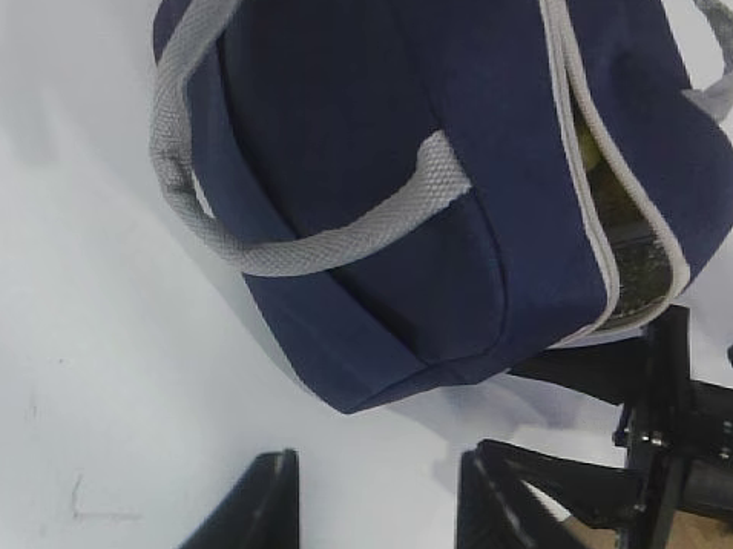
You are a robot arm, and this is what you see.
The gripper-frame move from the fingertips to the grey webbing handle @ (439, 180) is 18 millimetres right, 31 millimetres up and 122 millimetres forward.
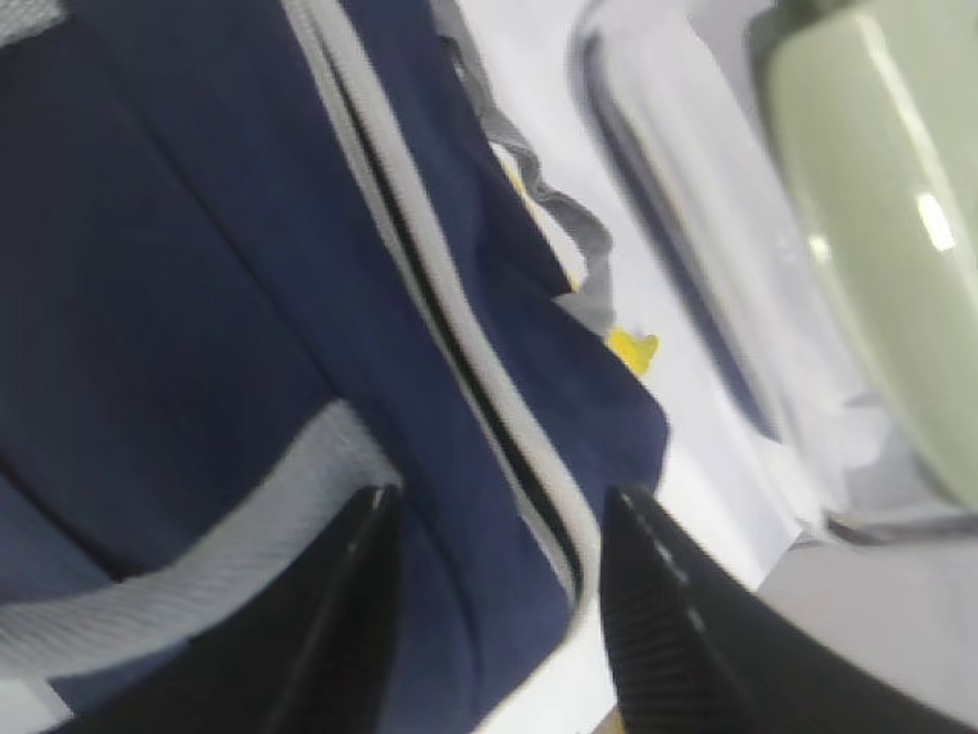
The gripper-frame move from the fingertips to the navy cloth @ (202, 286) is 57 millimetres left, 34 millimetres up and 38 millimetres forward.
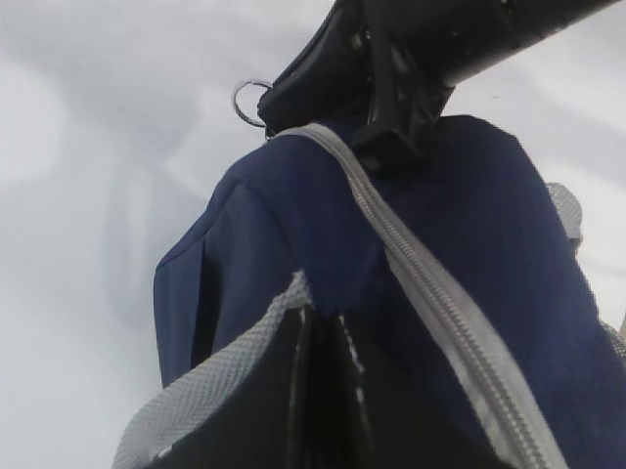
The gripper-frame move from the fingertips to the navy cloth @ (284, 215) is 11 millimetres left, 29 millimetres up and 25 millimetres forward.
